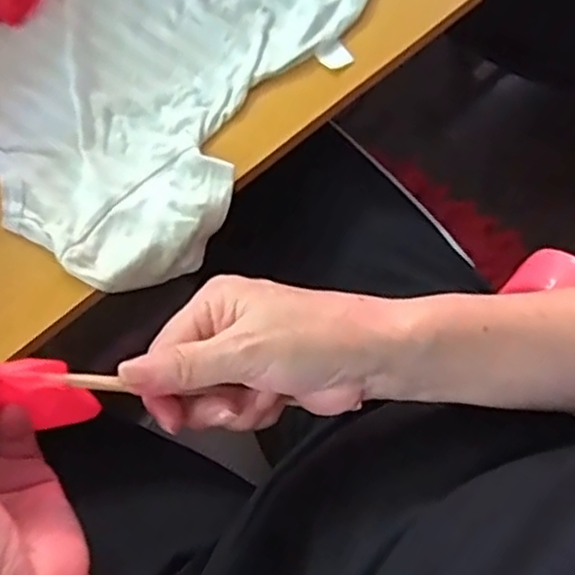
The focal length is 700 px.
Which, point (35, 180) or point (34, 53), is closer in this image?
point (35, 180)

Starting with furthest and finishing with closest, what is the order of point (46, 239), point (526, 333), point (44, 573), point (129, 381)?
point (46, 239) > point (526, 333) > point (129, 381) > point (44, 573)

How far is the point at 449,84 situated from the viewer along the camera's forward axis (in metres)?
1.076

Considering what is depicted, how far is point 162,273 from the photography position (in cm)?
45.9

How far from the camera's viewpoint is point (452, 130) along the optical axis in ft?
3.444

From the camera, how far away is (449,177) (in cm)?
103.4

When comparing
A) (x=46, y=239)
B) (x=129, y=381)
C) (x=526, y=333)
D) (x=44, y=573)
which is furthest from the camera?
(x=46, y=239)

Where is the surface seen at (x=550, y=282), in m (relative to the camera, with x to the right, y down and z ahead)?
(0.161, -0.002, 0.443)

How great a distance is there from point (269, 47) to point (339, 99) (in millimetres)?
63

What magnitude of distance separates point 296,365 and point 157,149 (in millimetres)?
220

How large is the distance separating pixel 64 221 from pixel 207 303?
163 millimetres

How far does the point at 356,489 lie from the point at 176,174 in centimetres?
23.2

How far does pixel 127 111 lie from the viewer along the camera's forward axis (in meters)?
0.483

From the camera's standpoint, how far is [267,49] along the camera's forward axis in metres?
0.498

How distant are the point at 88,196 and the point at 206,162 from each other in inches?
3.14

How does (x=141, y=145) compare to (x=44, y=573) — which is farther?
(x=141, y=145)

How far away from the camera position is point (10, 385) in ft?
0.925

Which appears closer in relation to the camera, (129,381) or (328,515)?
(129,381)

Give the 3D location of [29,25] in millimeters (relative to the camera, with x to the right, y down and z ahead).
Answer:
(-187, -188, 513)

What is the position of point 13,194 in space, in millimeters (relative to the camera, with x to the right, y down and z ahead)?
(-176, -60, 446)

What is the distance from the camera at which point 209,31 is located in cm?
50.9

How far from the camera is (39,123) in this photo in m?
0.478

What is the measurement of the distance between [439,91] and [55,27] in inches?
26.83
